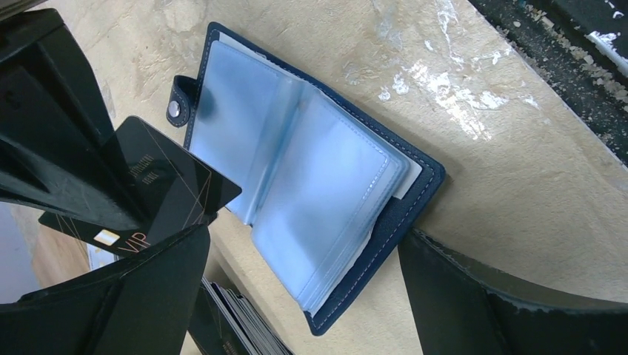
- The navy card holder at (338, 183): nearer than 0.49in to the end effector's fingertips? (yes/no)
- No
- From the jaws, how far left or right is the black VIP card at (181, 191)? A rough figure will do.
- Left: 5cm
